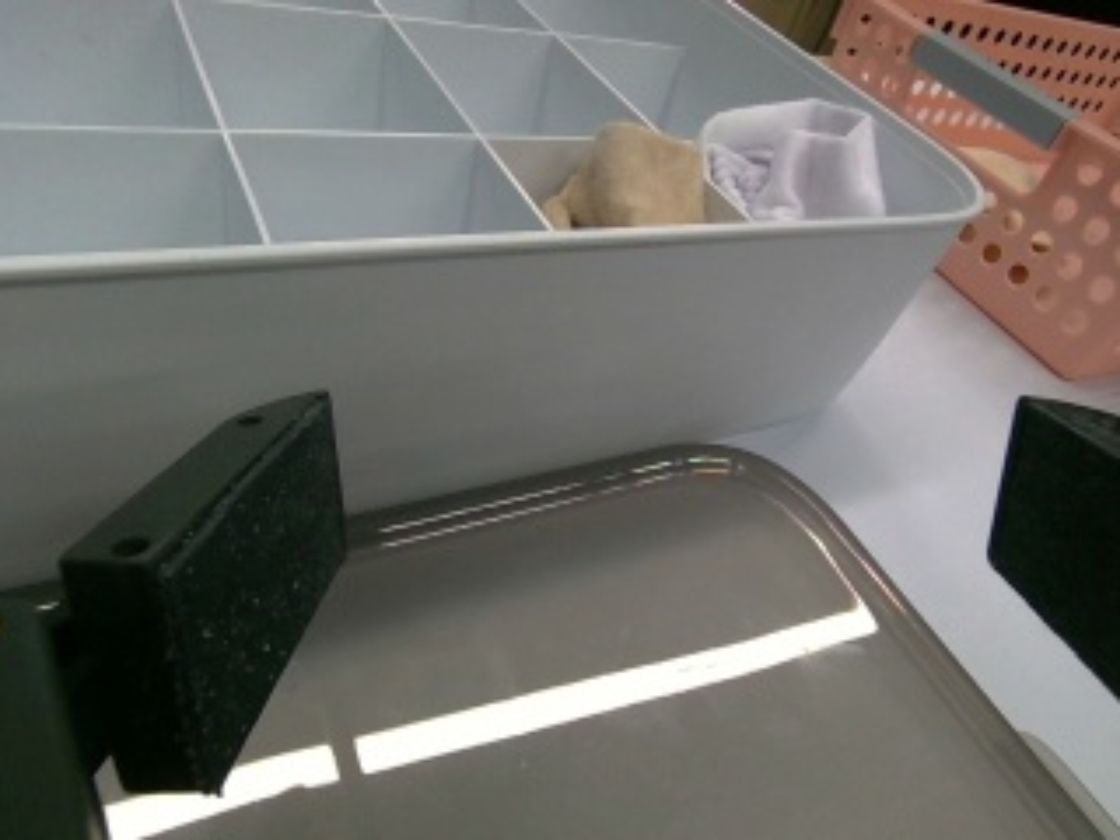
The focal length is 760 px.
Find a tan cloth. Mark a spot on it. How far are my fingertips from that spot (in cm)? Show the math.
Where the fingertips would meet: pixel (655, 470), depth ≈ 11.4 cm
Tan cloth: pixel (635, 187), depth ≈ 20.1 cm
Forward = object depth - fingertip depth = 20.1 - 11.4 = 8.7 cm
Right of the fingertips ≈ 0.2 cm
Down from the fingertips ≈ -6.9 cm
Distance = √(forward² + right² + down²) = √(8.7² + 0.2² + (-6.9)²) = 11.1 cm
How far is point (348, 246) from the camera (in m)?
0.113
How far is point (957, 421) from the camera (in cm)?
26.5
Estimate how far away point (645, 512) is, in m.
0.193
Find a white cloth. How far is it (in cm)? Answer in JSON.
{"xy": [789, 148], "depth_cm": 22.4}
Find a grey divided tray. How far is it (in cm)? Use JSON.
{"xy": [197, 197], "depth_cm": 17.3}
